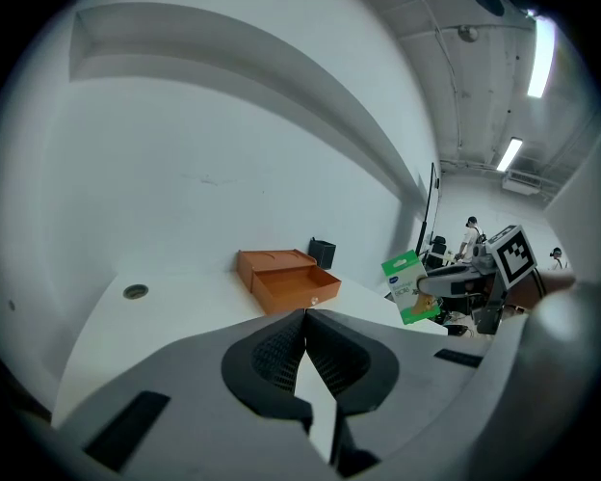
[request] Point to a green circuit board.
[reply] I don't see a green circuit board.
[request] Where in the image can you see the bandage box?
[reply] (408, 286)
